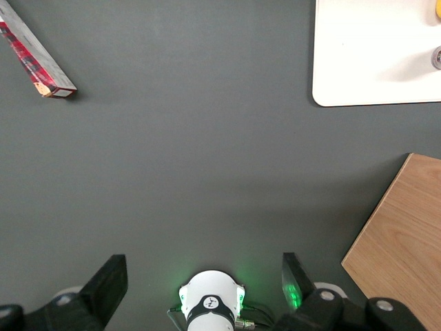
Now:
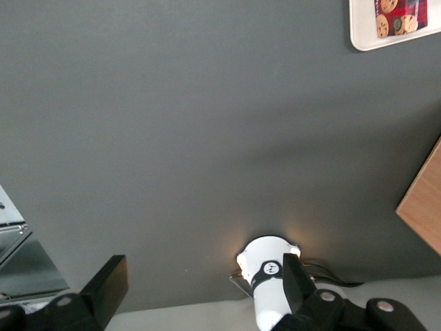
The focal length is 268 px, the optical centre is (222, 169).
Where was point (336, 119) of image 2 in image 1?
[294, 163]
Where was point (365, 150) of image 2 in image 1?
[317, 197]
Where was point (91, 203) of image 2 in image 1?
[36, 204]
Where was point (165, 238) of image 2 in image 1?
[108, 256]
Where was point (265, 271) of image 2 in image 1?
[204, 305]
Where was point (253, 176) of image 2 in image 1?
[210, 205]
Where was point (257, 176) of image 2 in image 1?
[213, 205]
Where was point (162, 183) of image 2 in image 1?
[117, 196]
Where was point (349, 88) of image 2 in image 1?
[307, 136]
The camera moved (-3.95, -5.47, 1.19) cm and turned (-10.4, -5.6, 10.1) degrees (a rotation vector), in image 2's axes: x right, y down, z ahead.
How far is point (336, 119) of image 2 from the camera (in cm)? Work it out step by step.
Match in image 1: (294, 163)
Lens distortion: small
Without the rotation = (294, 163) rotated by (10.4, 5.6, -10.1) degrees = (318, 97)
Disparity in y = 97 − 119 = -22 px
Pixels from centre = 97 − 169 = -72 px
Depth = (focal length × move down − pixels from centre × move ahead) ÷ disparity = (268 × (-5.47) − (-72) × 1.19) ÷ (-22) = (-1465.96 − (-85.68)) ÷ (-22) = -1380.28 ÷ (-22) = 62.7 cm
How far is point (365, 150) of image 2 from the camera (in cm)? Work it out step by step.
Match in image 1: (317, 197)
Lens distortion: small
Without the rotation = (317, 197) rotated by (10.4, 5.6, -10.1) degrees = (347, 128)
Disparity in y = 128 − 150 = -22 px
Pixels from centre = 128 − 169 = -41 px
Depth = (focal length × move down − pixels from centre × move ahead) ÷ disparity = (268 × (-5.47) − (-41) × 1.19) ÷ (-22) = (-1465.96 − (-48.79)) ÷ (-22) = -1417.17 ÷ (-22) = 64.4 cm
